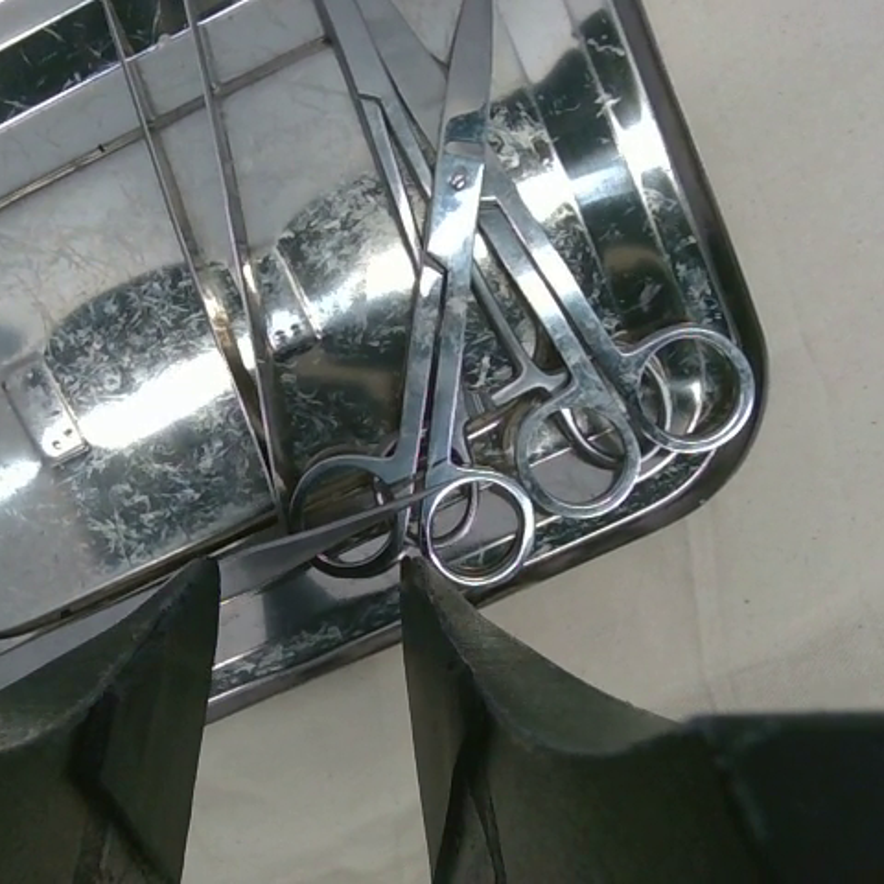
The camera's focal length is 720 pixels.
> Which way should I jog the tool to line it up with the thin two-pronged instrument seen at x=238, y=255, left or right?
left
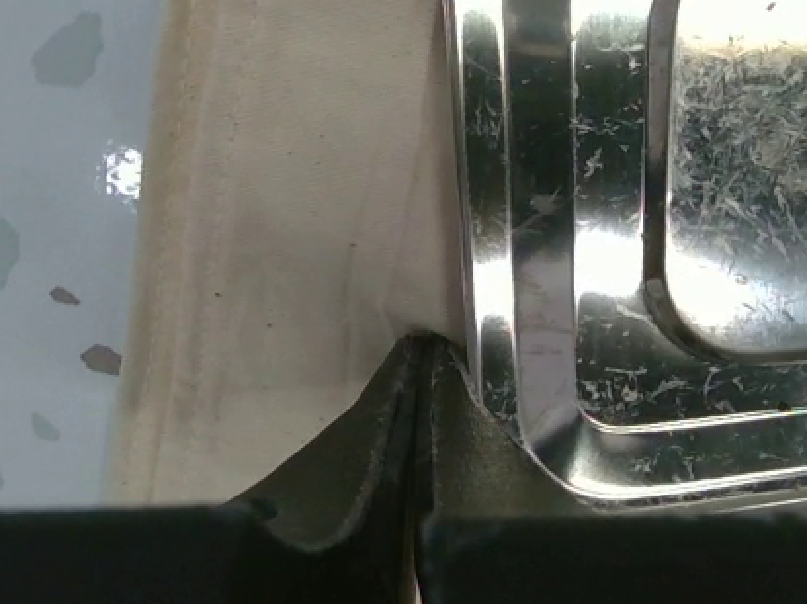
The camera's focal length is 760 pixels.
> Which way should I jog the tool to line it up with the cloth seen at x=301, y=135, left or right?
left
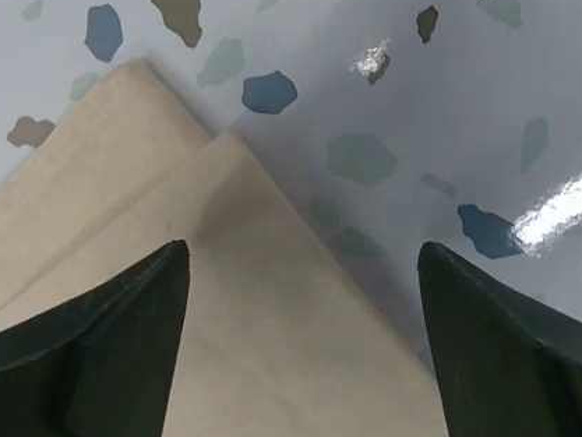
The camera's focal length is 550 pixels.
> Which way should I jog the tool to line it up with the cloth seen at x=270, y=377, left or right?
left
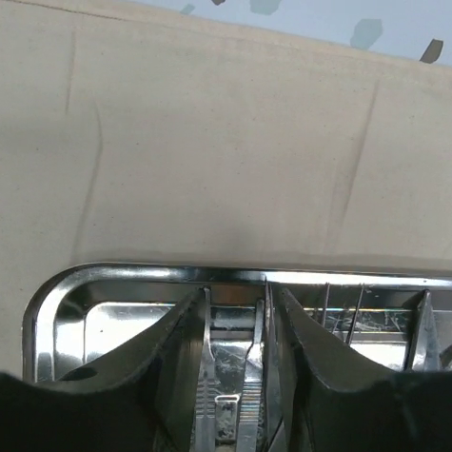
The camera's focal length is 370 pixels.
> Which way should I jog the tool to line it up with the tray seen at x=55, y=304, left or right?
left
